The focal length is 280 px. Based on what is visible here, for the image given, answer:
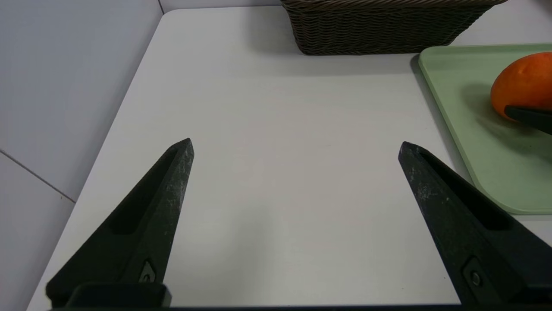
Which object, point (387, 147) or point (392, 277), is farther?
point (387, 147)

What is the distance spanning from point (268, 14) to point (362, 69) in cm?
22.0

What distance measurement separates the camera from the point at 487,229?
76 millimetres

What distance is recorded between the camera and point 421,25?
1.229 ft

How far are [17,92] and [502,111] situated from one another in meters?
0.512

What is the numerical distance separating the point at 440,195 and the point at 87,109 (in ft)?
1.255

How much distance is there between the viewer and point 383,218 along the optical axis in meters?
0.275

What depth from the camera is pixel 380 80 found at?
0.393 meters

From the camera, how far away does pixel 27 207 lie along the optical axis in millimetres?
256

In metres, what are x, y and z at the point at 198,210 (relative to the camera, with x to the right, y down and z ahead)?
(-0.081, 0.055, 0.289)

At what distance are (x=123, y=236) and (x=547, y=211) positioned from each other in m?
0.361

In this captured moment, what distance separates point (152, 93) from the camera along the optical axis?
1.305 feet

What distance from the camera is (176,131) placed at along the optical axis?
0.354m

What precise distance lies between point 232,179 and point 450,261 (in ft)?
0.797

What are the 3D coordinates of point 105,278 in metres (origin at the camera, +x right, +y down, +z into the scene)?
(-0.039, 0.027, 0.062)

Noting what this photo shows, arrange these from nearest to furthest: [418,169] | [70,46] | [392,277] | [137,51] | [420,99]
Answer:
[418,169], [392,277], [70,46], [420,99], [137,51]

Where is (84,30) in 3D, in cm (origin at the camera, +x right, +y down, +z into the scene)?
(-23.1, -15.4, 33.3)

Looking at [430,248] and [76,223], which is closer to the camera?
[430,248]

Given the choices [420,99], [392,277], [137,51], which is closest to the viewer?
[392,277]

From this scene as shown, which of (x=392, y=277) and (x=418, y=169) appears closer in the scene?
(x=418, y=169)

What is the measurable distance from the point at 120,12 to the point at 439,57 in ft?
1.566

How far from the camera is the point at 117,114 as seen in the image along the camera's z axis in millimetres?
383

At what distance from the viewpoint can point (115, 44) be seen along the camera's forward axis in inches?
15.46
